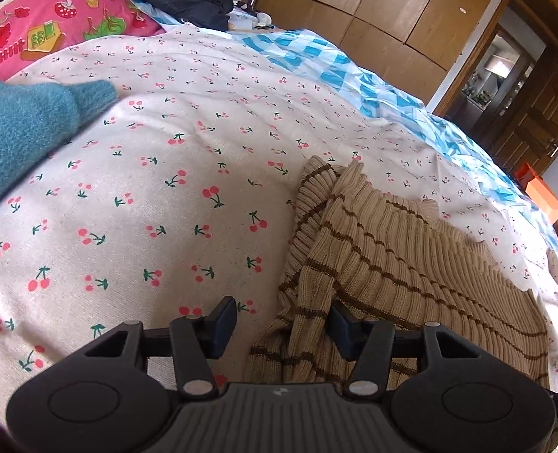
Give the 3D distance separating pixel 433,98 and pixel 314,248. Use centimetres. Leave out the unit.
243.7
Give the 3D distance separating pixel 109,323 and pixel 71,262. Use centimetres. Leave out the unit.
4.2
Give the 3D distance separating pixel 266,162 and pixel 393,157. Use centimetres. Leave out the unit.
21.7
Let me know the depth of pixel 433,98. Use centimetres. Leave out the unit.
192.6
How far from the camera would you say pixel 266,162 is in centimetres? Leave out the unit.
24.1
